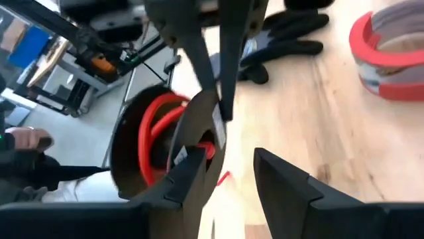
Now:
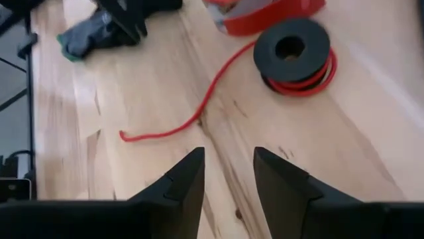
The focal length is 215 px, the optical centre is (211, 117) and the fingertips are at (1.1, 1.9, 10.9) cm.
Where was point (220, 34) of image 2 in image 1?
[365, 91]
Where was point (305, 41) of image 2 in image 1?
out of view
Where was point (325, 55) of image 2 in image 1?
out of view
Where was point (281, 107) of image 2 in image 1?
out of view
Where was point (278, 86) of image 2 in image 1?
out of view
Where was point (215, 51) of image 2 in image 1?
[354, 109]
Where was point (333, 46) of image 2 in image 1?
out of view
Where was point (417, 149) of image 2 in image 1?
out of view
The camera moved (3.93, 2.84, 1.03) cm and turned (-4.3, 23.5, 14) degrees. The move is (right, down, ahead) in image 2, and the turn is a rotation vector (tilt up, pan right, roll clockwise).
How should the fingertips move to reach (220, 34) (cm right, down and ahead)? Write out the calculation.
Same point in image 1: (365, 91)
Lens distortion: small
Corrected for the turn = (365, 91) rotated by (4.3, -23.5, -14) degrees = (249, 59)
Parallax in x = 249 − 220 = 29 px
Pixels from centre = 249 − 211 = 38 px
Depth = (focal length × move right − pixels from centre × move ahead) / parallax = (215 × 3.93 − 38 × 1.03) / 29 = (844.95 − 39.14) / 29 = 805.81 / 29 = 27.8 cm
Right of the camera = (x − centre x) × depth / focal length = (220 − 211) × 27.8 / 215 = 1.2 cm
Down from the camera = (y − centre y) × depth / focal length = (34 − 117) × 27.8 / 215 = -10.7 cm
From the fingertips = (right, down, depth) − fingertips = (1.2, -10.7, 27.8) − (1.1, 1.9, 10.9) = (0.1, -12.6, 16.9) cm
Between the fingers? no
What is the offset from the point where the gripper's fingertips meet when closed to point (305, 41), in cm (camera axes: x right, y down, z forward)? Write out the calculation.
Same point in image 1: out of view, so can't triangulate
Estimated depth ≈ 19.4 cm
Right of the camera = (x − centre x) × depth / focal length = (305 − 211) × 19.4 / 215 = 8.5 cm
Down from the camera = (y − centre y) × depth / focal length = (41 − 117) × 19.4 / 215 = -6.9 cm
From the fingertips = (right, down, depth) − fingertips = (8.5, -6.9, 19.4) − (1.1, 1.9, 10.9) = (7.4, -8.8, 8.5) cm
Between the fingers? no
